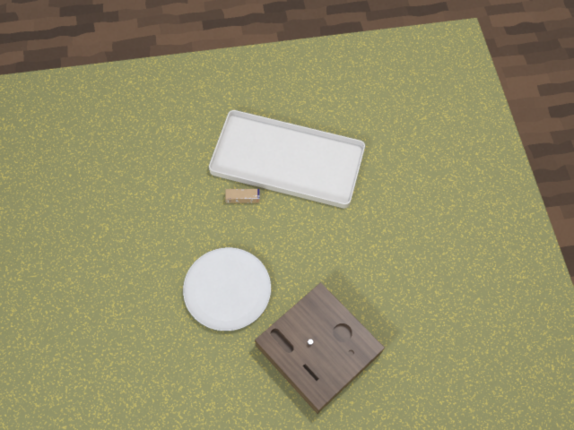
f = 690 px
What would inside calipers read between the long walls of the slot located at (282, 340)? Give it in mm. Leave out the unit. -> 14
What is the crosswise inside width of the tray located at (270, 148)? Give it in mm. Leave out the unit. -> 121
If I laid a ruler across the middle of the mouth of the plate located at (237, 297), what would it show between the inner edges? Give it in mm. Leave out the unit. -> 132
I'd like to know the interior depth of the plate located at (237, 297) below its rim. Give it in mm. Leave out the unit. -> 7
